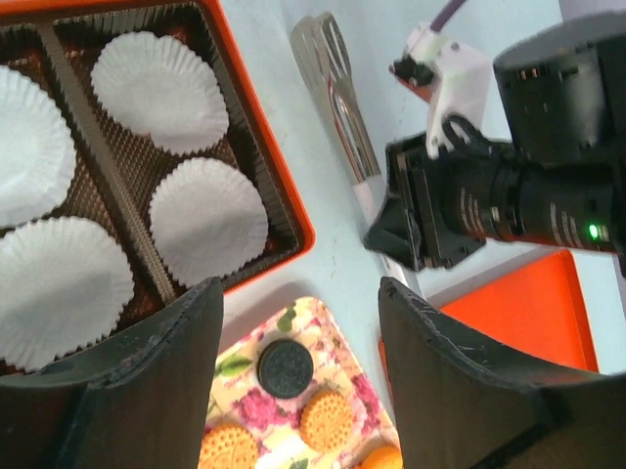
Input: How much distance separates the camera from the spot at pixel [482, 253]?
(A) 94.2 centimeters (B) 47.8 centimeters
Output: B
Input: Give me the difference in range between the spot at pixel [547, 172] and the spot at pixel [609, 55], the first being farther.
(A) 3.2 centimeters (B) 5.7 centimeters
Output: B
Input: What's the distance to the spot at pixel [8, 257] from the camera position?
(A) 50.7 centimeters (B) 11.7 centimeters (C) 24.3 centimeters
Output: C
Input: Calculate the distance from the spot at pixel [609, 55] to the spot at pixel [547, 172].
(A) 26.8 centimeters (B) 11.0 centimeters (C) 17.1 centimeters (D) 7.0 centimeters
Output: D
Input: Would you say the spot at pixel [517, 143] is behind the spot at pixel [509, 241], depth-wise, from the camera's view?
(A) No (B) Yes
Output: A
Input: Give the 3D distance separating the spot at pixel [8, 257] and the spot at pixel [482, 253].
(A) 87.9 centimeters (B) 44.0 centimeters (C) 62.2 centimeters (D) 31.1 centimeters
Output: B
